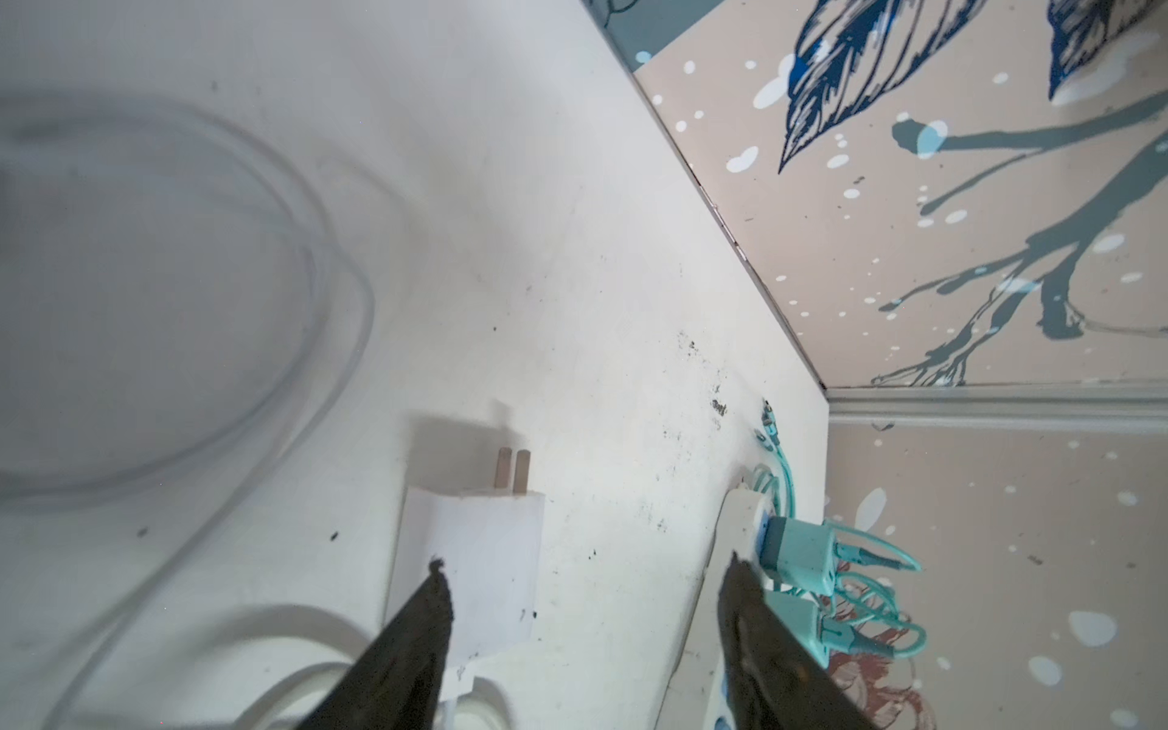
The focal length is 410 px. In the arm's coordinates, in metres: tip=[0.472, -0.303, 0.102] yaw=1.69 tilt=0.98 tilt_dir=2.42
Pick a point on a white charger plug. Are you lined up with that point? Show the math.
White charger plug: pixel (474, 556)
Where the gripper would land, going straight down: (438, 538)
Error right in the image ≈ 0.013 m
Error up in the image ≈ -0.008 m
Image right, in the arm's axes = (cos(yaw), sin(yaw)) = (cos(1.69), sin(1.69)) = (-0.119, 0.993)
Image up, in the arm's axes = (-sin(yaw), cos(yaw)) = (-0.993, -0.119)
Move = error right × image right + error up × image up = 0.013 × (-0.119, 0.993) + (-0.008) × (-0.993, -0.119) = (0.006, 0.014) m
New position = tip + move = (0.472, -0.303) + (0.006, 0.014) = (0.478, -0.289) m
Distance to move = √(0.006² + 0.014²) = 0.015 m
Lined up (within 0.02 m)? 0.015 < 0.02, so yes
